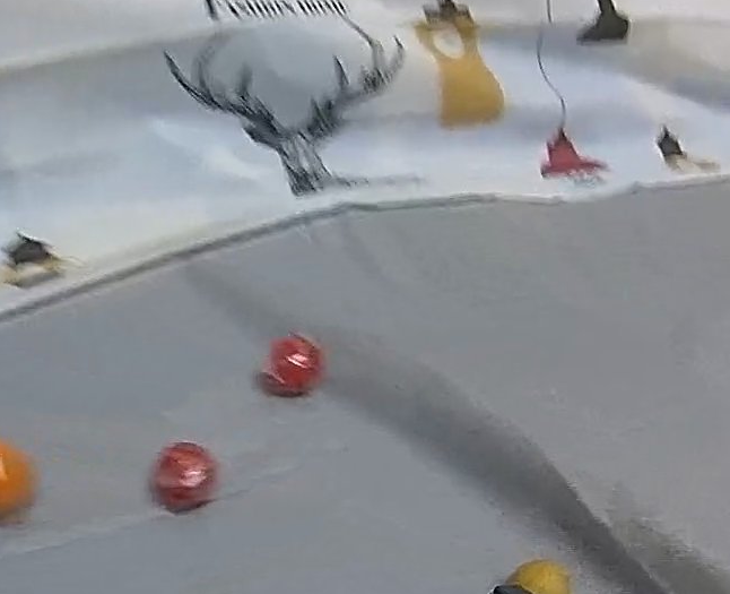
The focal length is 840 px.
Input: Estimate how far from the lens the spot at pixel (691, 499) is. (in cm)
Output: 39.1 centimetres
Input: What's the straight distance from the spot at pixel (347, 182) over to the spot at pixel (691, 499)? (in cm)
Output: 37.5 centimetres
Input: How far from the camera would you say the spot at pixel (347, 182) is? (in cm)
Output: 66.5 centimetres
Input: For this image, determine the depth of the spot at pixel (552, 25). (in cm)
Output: 72.4 centimetres
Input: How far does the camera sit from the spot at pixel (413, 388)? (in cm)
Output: 45.2 centimetres
